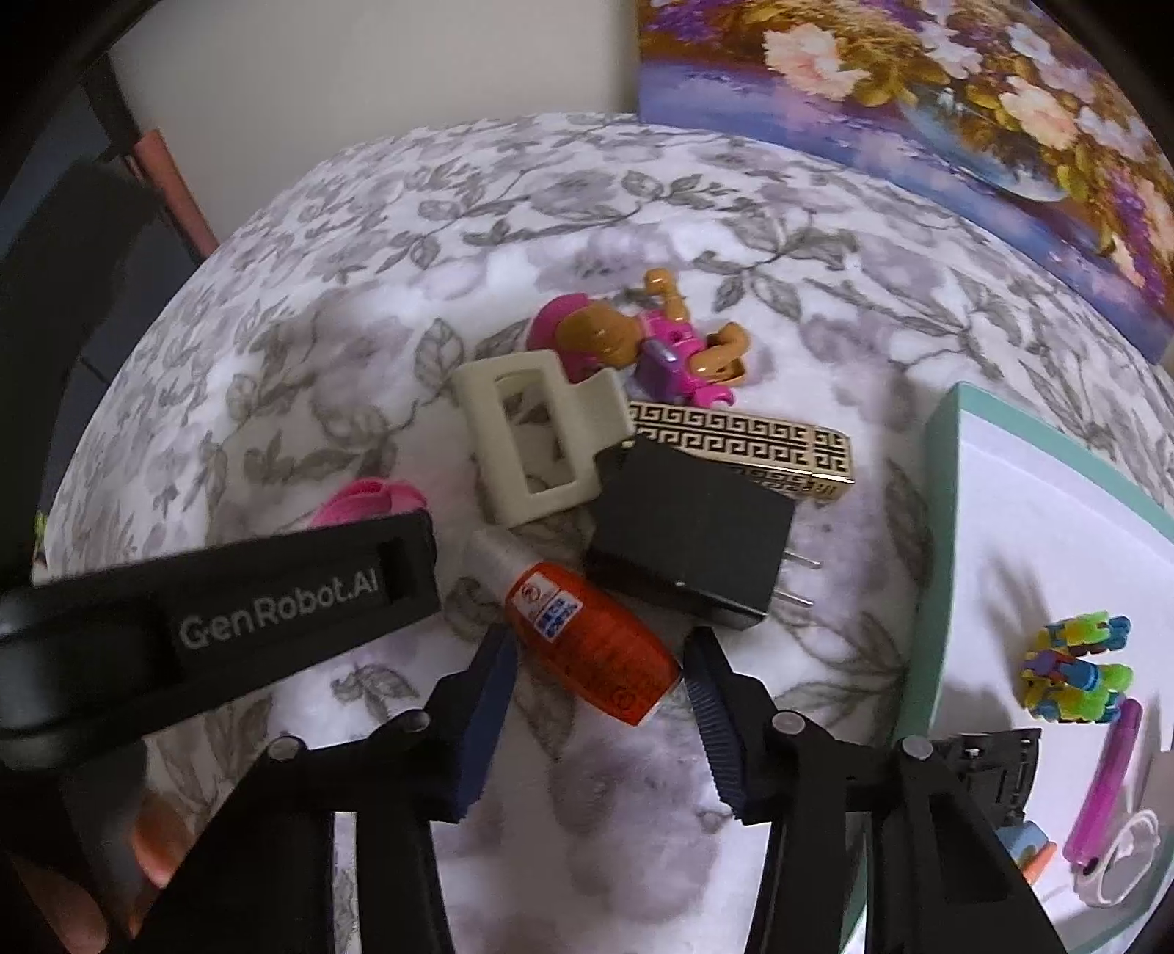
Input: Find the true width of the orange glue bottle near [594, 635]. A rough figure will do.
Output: The real width of the orange glue bottle near [594, 635] is roughly 26 mm.
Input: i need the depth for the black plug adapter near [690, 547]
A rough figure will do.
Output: From the viewpoint of this photo, the black plug adapter near [690, 547] is 116 mm away.
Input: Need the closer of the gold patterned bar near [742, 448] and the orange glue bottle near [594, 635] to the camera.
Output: Of the gold patterned bar near [742, 448] and the orange glue bottle near [594, 635], the lower depth value goes to the orange glue bottle.
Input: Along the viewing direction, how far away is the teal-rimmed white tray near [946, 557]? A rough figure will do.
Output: From the lens, the teal-rimmed white tray near [946, 557] is about 106 mm away.
